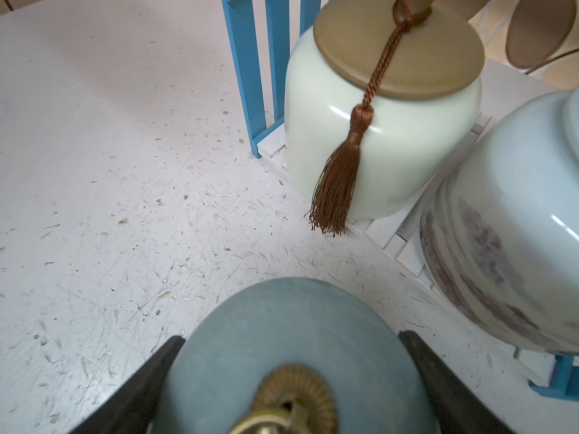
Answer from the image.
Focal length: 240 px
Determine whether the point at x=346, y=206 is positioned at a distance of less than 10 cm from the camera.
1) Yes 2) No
2
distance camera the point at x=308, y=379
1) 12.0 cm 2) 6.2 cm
2
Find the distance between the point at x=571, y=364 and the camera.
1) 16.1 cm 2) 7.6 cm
1
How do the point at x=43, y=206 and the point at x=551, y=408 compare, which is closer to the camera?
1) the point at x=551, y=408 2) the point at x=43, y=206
1
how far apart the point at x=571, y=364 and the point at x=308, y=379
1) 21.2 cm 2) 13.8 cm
1
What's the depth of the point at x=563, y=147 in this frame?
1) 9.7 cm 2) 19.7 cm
1
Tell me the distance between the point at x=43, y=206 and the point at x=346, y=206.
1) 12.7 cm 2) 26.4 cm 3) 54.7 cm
2
